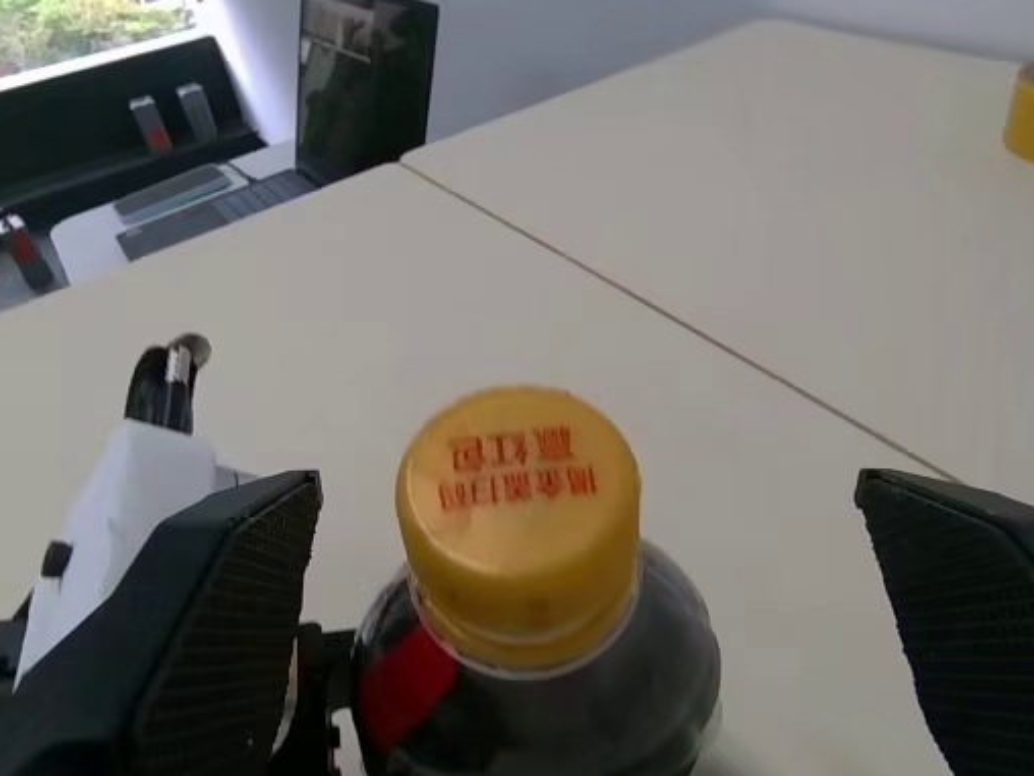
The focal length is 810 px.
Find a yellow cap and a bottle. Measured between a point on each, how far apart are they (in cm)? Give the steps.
Yellow cap: pixel (520, 481), depth ≈ 9.8 cm
Bottle: pixel (538, 654), depth ≈ 10.4 cm
Gap across the image ≈ 2.3 cm
Depth gap = 10.4 - 9.8 = 0.6 cm
Total distance = √(gap across the image² + depth gap²) = √(2.3² + 0.6²) = 2.4 cm
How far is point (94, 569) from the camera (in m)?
0.116
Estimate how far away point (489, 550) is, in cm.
9.2
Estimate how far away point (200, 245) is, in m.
0.552
